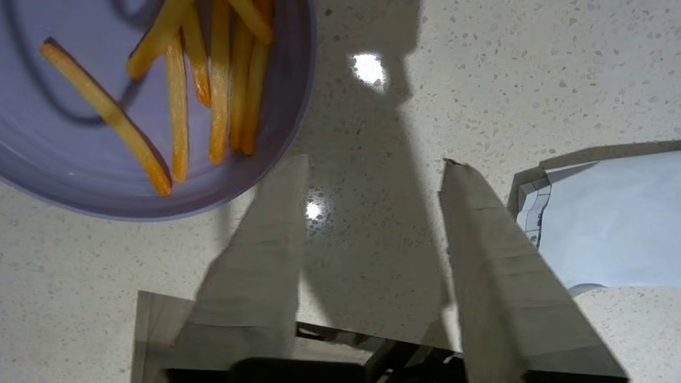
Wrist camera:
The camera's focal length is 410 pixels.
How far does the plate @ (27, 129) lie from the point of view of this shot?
Approximately 21.8cm.

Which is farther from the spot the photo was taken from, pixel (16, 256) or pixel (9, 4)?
That would be pixel (16, 256).

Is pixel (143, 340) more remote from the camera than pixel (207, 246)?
Yep.

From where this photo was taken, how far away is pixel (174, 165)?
It's 23.0cm away.

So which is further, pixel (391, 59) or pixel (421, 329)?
The more distant is pixel (421, 329).

